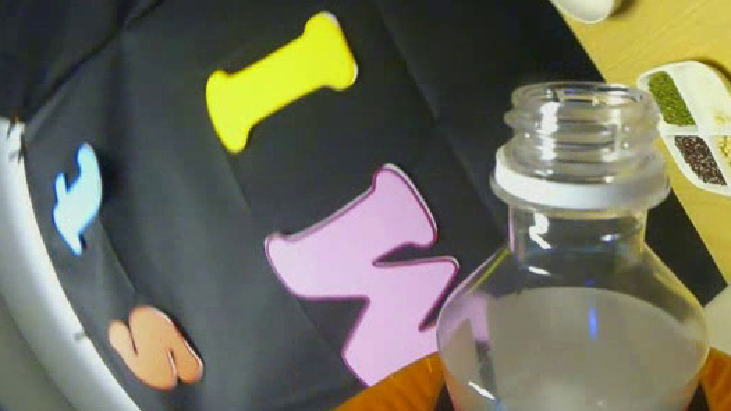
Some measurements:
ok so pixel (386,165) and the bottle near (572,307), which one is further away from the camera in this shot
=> Pixel (386,165).
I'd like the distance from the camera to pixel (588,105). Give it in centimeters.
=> 7.6 cm.
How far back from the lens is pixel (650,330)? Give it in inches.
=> 3.2 in.
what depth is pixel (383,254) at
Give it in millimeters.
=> 716 mm.
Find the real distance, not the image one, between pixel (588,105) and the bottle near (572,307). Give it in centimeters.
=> 4.9 cm.
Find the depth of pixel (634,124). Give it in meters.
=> 0.074 m.
